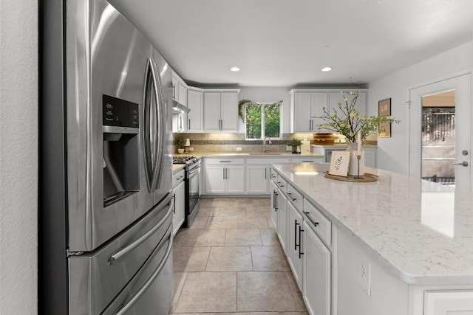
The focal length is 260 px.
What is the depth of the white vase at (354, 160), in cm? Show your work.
Edge pixels: (355, 142), (356, 176)
Actual size ≈ 27.5 cm
Apparent size = √((356 - 355)² + (176 - 142)²) = 34 px
Distance from the camera = focal length × actual size / apparent size = 260 × 27.5 / 34 = 210.3 cm
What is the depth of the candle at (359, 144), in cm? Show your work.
Edge pixels: (359, 130), (359, 155)
Actual size ≈ 19.0 cm
Apparent size = 155 - 130 = 25 px
Distance from the camera = focal length × actual size / apparent size = 260 × 19.0 / 25 = 197.6 cm
